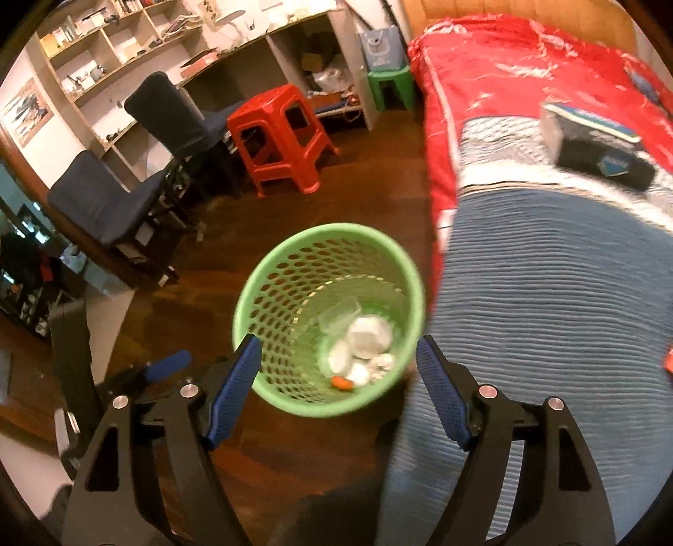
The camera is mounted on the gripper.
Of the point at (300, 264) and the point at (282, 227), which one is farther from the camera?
point at (282, 227)
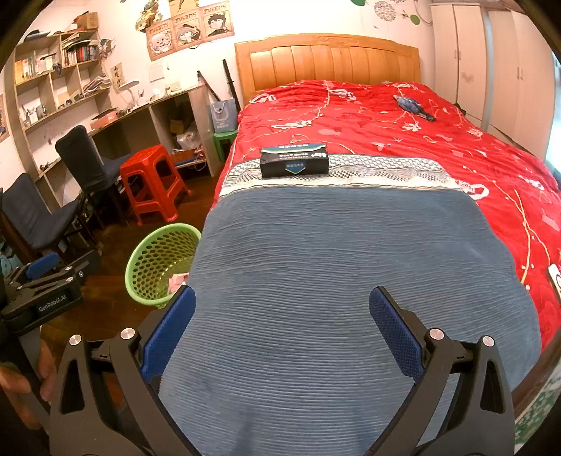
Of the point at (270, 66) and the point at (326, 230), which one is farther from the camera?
point at (270, 66)
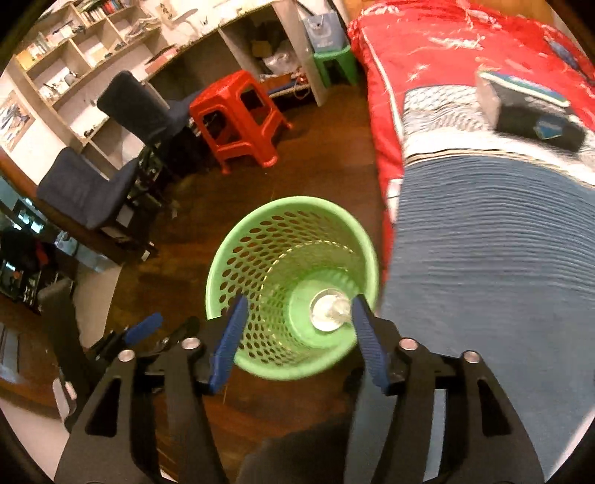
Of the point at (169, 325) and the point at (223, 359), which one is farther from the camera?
point at (169, 325)
